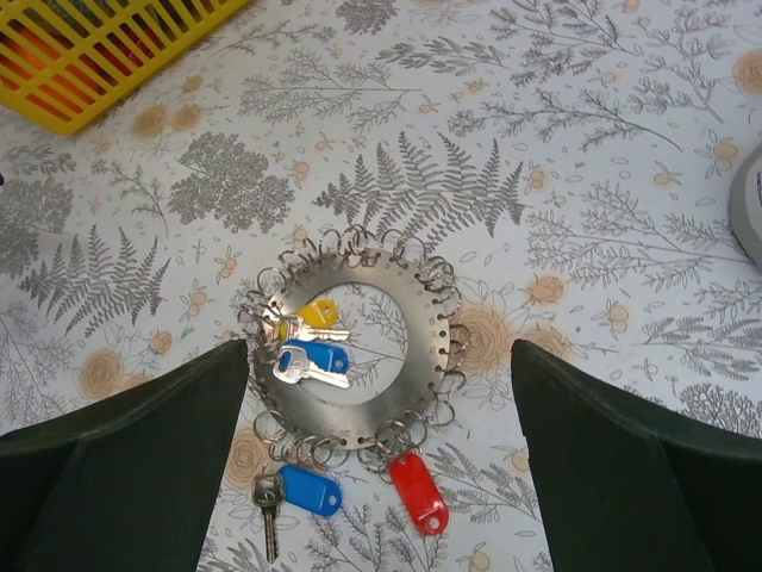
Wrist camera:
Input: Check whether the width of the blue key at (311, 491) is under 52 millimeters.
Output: yes
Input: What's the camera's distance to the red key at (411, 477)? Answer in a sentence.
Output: The distance between the camera and the red key at (411, 477) comes out to 280 millimeters.
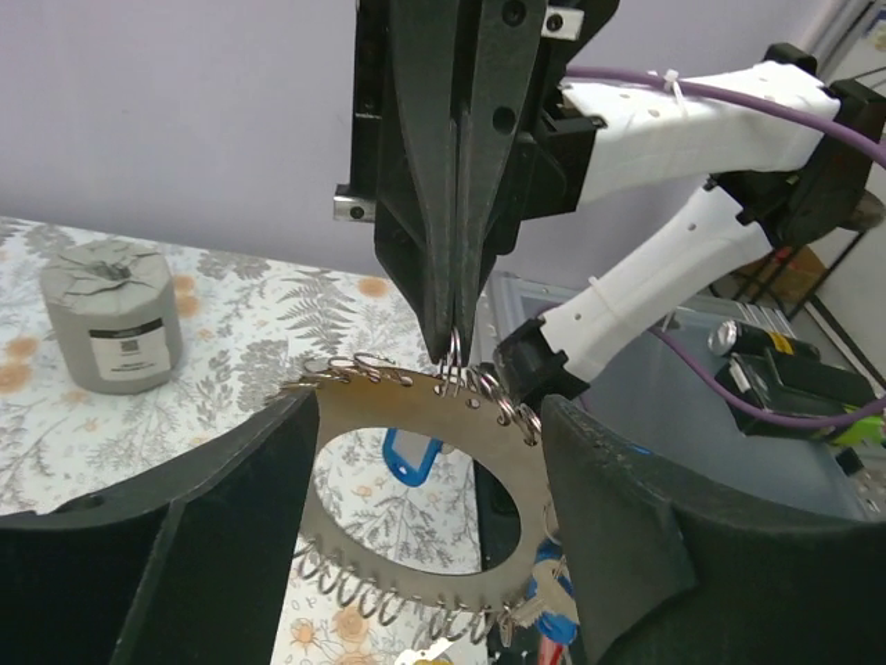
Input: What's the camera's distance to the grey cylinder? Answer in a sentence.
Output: The distance between the camera and the grey cylinder comes out to 479 millimeters.
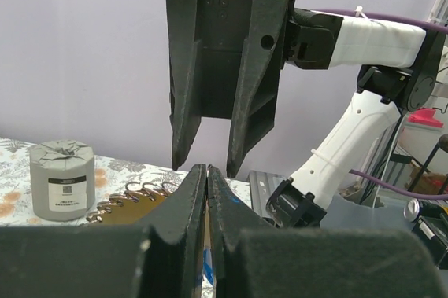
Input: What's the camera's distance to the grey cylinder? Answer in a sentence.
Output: The distance between the camera and the grey cylinder comes out to 520 millimeters.
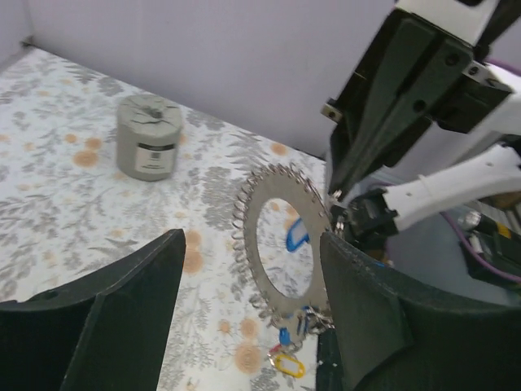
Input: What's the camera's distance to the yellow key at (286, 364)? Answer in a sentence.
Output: The distance between the camera and the yellow key at (286, 364) comes out to 469 millimeters.
